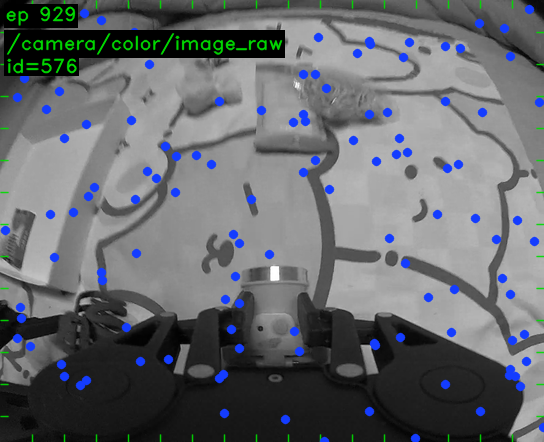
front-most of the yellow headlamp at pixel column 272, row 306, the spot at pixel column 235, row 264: yellow headlamp at pixel column 272, row 306
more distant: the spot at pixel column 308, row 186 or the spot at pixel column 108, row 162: spot at pixel column 108, row 162
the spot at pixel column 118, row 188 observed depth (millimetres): 265
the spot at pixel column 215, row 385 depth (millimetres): 51
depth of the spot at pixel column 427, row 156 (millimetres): 235
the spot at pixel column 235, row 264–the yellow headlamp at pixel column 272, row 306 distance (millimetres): 101
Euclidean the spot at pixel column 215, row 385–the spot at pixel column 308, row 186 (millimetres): 207
